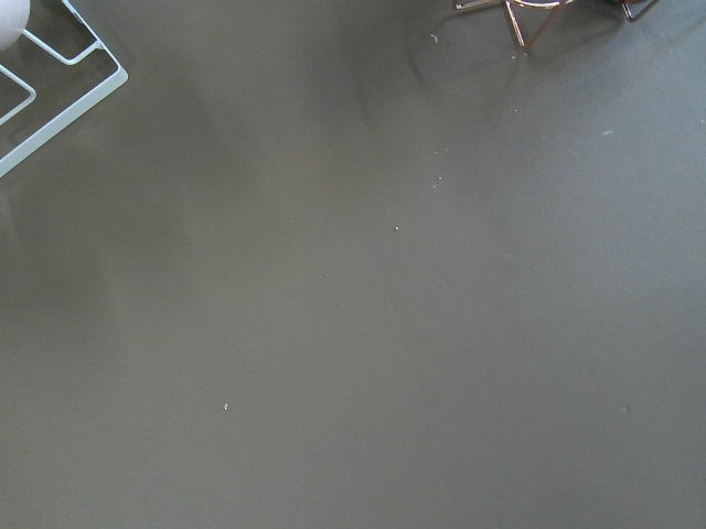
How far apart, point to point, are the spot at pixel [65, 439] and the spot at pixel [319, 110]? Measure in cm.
29 cm

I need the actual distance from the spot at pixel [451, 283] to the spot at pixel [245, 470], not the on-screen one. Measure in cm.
19 cm

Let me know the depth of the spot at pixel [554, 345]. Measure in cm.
37 cm

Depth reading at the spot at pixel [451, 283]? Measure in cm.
37 cm

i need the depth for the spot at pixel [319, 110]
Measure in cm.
37 cm

